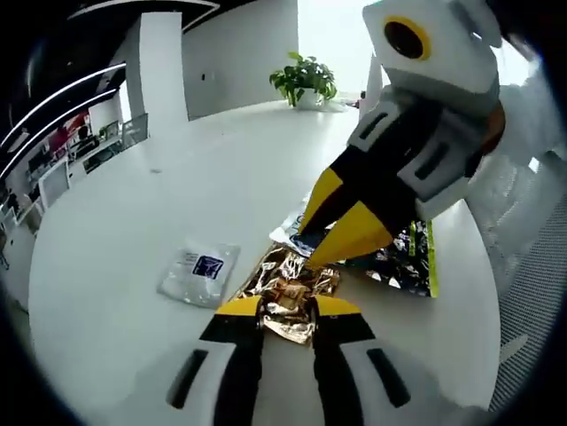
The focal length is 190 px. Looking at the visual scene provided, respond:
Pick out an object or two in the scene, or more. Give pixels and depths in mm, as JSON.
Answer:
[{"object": "blue label", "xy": [198, 271], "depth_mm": 141}, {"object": "crumpled gold foil packet", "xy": [288, 297], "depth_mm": 123}, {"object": "potted plant", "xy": [304, 82], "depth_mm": 807}, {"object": "dark printed sachet", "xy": [403, 262], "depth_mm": 139}]

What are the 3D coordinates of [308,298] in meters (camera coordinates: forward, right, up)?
(0.122, 0.016, -0.060)

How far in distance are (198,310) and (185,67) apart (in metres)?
4.05

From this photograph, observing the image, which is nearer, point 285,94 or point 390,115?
point 390,115

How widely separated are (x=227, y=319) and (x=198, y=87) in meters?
3.74

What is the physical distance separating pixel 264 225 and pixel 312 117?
25.72 inches

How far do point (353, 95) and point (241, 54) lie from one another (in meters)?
1.78

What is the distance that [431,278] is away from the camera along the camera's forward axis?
122mm

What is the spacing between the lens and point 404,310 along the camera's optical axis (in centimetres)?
10.7

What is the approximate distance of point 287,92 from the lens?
87.2cm

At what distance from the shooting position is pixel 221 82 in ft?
7.84

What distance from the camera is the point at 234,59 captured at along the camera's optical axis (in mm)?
2095

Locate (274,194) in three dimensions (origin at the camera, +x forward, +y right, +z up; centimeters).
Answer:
(23.0, -1.5, 2.3)

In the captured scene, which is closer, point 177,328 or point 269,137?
point 177,328

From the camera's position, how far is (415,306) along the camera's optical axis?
0.11 m

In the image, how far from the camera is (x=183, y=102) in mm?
2213

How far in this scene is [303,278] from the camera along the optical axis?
13.5 centimetres

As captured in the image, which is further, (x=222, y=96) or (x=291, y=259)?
(x=222, y=96)
